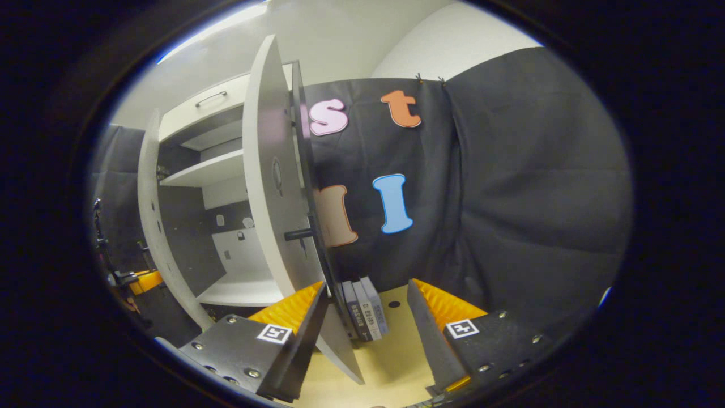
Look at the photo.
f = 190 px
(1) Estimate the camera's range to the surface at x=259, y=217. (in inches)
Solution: Approx. 4.4 inches
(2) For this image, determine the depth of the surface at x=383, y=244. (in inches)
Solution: Approx. 26.0 inches
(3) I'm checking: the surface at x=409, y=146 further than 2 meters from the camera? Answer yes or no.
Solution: No
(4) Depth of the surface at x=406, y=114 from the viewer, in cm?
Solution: Approx. 64.4 centimeters
